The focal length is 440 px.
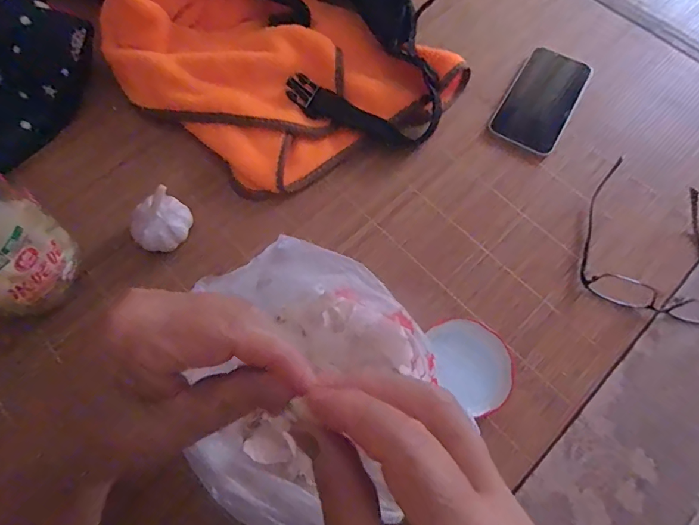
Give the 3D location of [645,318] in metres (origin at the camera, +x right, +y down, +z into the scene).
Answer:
(0.266, 0.051, 0.424)

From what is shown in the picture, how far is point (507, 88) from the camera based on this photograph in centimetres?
52.8

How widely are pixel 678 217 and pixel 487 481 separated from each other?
44.4 cm

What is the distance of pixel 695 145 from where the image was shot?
0.515 metres

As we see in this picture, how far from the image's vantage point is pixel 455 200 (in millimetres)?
465

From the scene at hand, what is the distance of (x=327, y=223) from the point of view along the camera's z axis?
1.465 feet

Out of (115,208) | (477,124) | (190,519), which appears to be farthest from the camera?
(477,124)

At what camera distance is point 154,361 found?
6.40 inches

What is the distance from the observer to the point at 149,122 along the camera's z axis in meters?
0.469

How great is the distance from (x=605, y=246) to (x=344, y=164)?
0.891ft

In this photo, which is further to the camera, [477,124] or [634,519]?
[477,124]

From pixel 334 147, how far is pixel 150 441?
1.109 feet

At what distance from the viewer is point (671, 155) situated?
1.648 ft

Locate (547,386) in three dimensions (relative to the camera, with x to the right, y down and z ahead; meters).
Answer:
(0.171, 0.107, 0.400)

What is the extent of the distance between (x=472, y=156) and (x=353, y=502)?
0.401m

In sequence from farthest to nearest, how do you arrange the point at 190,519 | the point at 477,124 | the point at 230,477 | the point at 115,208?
the point at 477,124
the point at 115,208
the point at 190,519
the point at 230,477

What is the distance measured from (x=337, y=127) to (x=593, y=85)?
0.305m

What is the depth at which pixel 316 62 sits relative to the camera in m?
0.466

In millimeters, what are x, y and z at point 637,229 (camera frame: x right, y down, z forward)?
(288, -33, 469)

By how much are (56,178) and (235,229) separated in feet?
0.658

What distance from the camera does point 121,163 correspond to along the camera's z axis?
458 millimetres

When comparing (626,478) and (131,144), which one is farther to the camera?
(131,144)

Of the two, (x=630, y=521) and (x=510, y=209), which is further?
(x=510, y=209)
